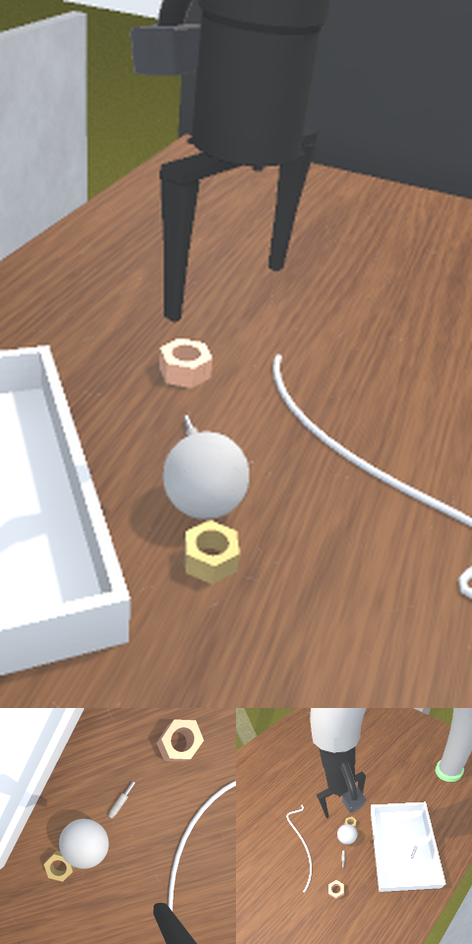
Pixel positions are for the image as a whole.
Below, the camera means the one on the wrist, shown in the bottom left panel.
### To get the plug seen at x=120, y=802 straight ahead of the gripper, up or down in its camera view?
Up.

### How far is the nut seen at x=55, y=872 from the end effector fingertips? No need to be exact. Write numbers in words.
Seven inches.

### How far are the tips of the gripper jaws from the ball seen at x=84, y=843? No need to be exact. Write numbers in words.
Four inches.

### How far forward until the jaws are level with the plug seen at x=120, y=802? No need to be exact. Write numbers in words.
Six inches.

### Is the plug seen at x=120, y=802 further left than the gripper is?
No.

